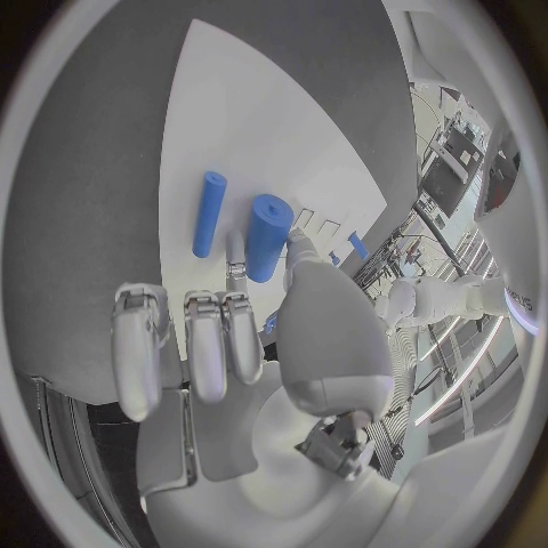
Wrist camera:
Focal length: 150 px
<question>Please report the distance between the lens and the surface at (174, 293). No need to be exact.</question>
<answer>14 cm</answer>
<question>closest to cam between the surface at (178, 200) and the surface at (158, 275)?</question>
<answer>the surface at (178, 200)</answer>
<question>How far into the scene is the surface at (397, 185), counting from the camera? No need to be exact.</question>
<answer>25 cm</answer>
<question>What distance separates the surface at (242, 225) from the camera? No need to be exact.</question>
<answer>13 cm</answer>
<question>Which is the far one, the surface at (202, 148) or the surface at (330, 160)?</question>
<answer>the surface at (330, 160)</answer>
